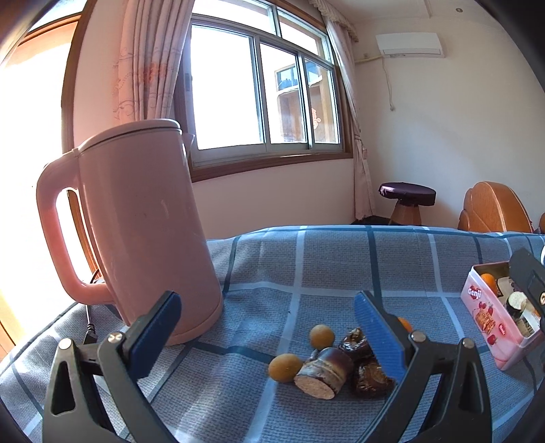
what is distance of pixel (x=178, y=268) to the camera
19.1 cm
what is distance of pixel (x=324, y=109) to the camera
175.6 cm
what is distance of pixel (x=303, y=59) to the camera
133.7 cm
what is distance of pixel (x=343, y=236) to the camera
28.6 cm
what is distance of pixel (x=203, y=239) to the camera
23.5 cm
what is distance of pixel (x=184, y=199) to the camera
19.5 cm
